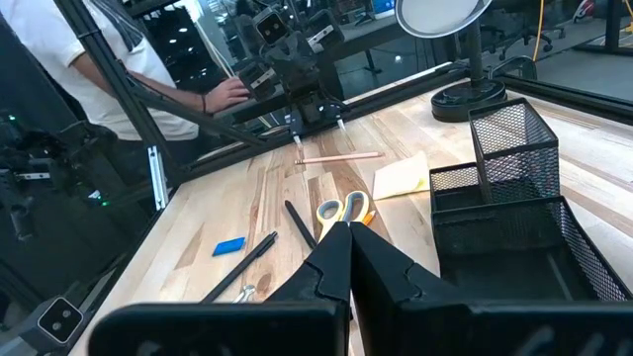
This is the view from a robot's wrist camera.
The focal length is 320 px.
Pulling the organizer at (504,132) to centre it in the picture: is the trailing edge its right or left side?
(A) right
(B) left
(A) right
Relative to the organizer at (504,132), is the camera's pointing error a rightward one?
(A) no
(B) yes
(A) no
